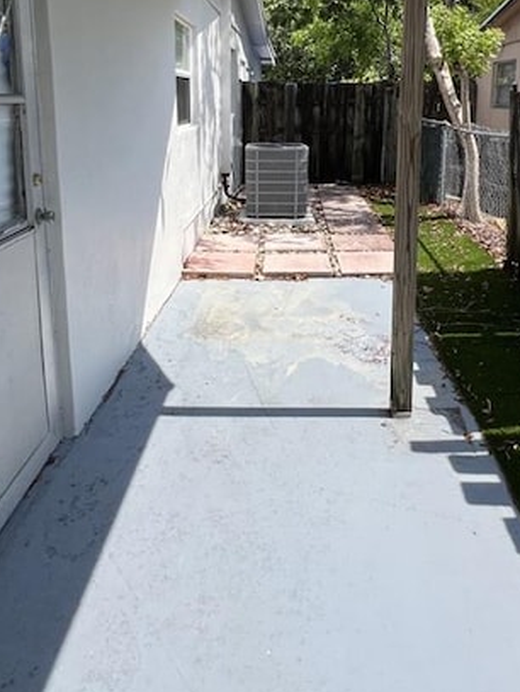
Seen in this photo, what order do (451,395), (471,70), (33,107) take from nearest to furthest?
(33,107)
(451,395)
(471,70)

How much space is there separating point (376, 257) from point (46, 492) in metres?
4.02

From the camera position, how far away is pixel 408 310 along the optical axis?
3.10 m

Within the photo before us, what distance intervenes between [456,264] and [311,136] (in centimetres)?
575

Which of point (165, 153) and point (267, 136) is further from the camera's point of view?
point (267, 136)

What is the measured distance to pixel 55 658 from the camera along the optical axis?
211cm

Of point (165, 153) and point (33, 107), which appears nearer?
point (33, 107)

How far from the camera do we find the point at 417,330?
14.4ft

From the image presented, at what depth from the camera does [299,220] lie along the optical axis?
7.58 meters

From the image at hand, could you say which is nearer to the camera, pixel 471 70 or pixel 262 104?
pixel 471 70

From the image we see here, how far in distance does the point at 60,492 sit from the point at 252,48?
12098mm

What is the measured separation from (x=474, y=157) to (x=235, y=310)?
4.18 metres

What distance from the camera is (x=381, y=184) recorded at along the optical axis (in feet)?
34.1

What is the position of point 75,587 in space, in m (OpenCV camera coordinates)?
(-0.63, 0.78, 2.35)

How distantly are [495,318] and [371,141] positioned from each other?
6.89 meters

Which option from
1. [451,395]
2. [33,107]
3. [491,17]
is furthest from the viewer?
[491,17]

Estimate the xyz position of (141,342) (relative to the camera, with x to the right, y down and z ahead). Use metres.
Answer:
(-0.79, -0.07, 4.21)

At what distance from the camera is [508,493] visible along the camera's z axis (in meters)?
2.75

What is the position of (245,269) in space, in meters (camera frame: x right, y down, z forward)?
(-0.14, -0.75, 5.70)

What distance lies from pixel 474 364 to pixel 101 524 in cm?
233

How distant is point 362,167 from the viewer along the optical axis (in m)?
10.6

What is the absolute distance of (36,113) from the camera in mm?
2487

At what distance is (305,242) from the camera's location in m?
6.59
